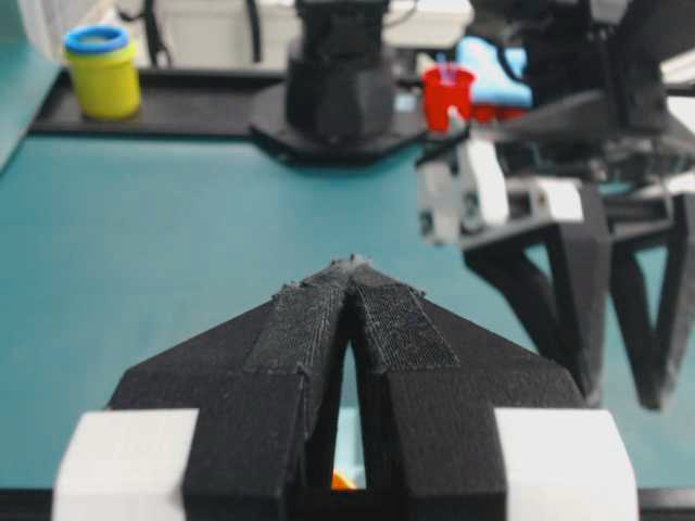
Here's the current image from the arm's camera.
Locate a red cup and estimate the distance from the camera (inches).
<447, 96>, 28.4 inches
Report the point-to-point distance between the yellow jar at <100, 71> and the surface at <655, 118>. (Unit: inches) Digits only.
21.3
